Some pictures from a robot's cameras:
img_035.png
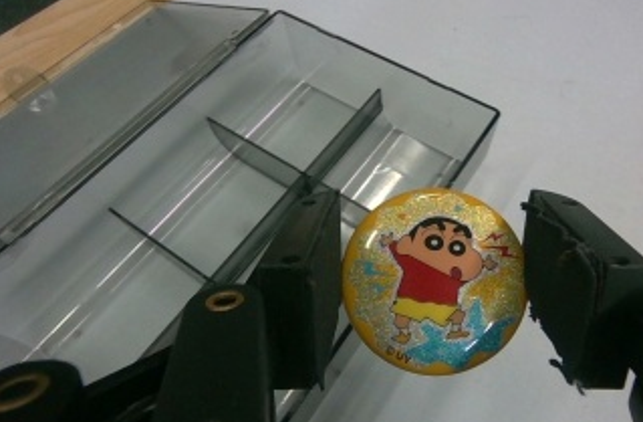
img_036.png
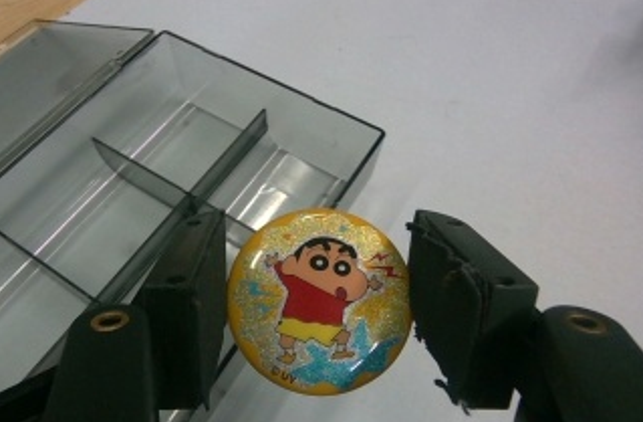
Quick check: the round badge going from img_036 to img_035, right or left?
right

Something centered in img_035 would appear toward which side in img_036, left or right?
left

